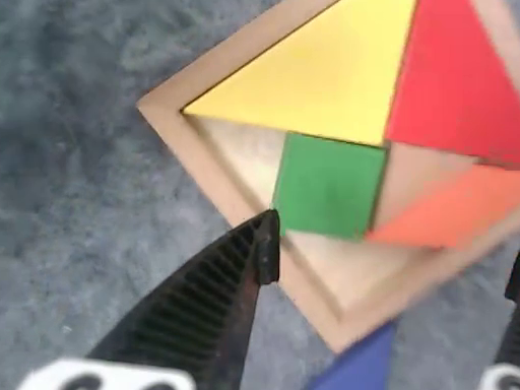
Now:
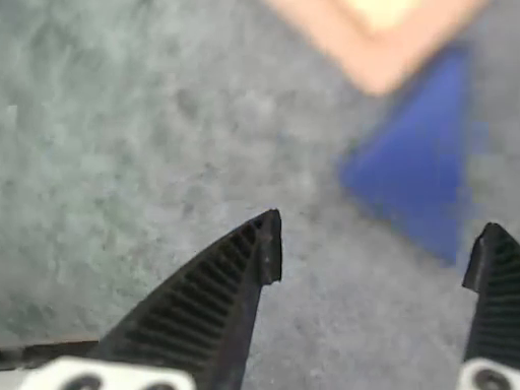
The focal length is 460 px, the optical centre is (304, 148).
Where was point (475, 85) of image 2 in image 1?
[399, 344]
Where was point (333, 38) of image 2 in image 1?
[317, 313]
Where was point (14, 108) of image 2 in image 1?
[68, 328]
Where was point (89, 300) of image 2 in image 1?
out of view
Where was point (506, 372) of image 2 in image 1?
on the gripper
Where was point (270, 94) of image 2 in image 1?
[263, 337]
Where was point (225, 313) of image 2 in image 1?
on the gripper
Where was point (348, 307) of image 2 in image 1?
out of view
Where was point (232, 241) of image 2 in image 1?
on the gripper
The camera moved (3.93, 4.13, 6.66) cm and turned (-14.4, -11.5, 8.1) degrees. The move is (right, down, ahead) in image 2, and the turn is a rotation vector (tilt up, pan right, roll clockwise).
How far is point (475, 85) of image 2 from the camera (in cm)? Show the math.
In image 1: (399, 344)
Lens distortion: small
Without the rotation = (399, 344) rotated by (14.4, 11.5, -8.1) degrees = (510, 205)
Parallax in y = 205 − 85 = 120 px
Pixels from centre = 205 − 148 = 57 px
Depth = (focal length × move down − pixels from centre × move ahead) / parallax = (460 × 4.13 − 57 × 6.66) / 120 = (1899.8 − 379.62) / 120 = 1520.18 / 120 = 12.7 cm
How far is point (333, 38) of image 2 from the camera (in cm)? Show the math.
In image 1: (317, 313)
Lens distortion: small
Without the rotation = (317, 313) rotated by (14.4, 11.5, -8.1) degrees = (423, 184)
Parallax in y = 184 − 38 = 146 px
Pixels from centre = 184 − 148 = 36 px
Depth = (focal length × move down − pixels from centre × move ahead) / parallax = (460 × 4.13 − 36 × 6.66) / 146 = (1899.8 − 239.76) / 146 = 1660.04 / 146 = 11.4 cm
